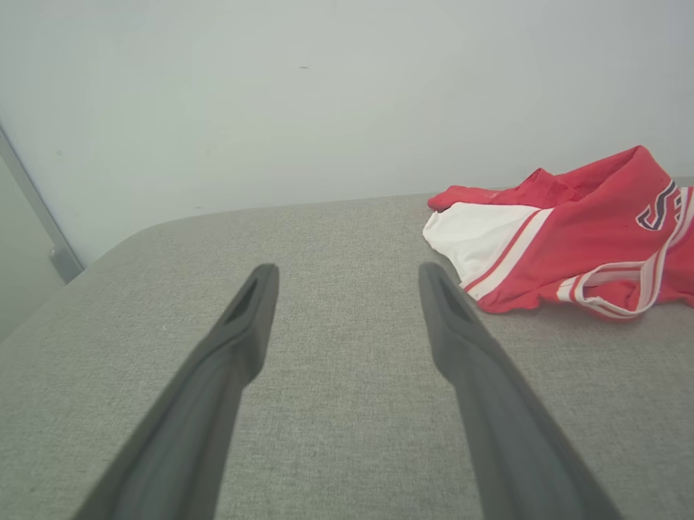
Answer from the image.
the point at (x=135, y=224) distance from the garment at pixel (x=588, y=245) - 0.84 m
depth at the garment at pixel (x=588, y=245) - 0.26 m
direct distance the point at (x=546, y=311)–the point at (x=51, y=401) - 0.37 m
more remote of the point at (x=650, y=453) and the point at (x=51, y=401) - the point at (x=51, y=401)
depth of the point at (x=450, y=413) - 0.20 m
